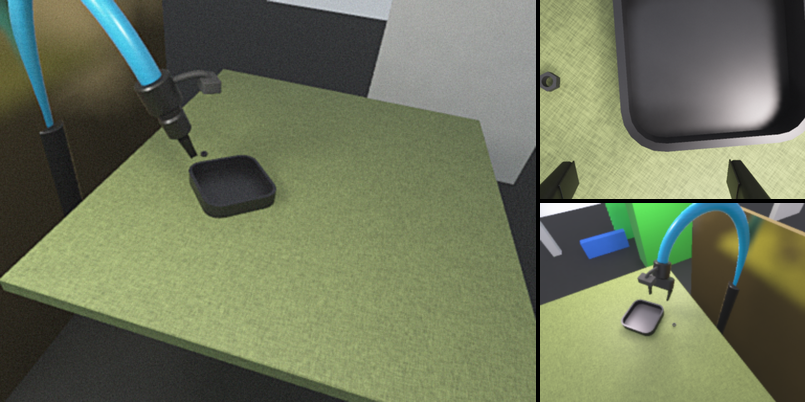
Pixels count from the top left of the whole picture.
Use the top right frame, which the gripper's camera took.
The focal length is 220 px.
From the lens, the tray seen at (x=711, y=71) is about 22.2 cm away.
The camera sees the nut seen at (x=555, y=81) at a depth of 20.9 cm.
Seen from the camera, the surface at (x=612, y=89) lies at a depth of 22.0 cm.
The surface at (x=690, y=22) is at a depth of 22.0 cm.
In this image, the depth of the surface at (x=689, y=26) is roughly 22.0 cm.
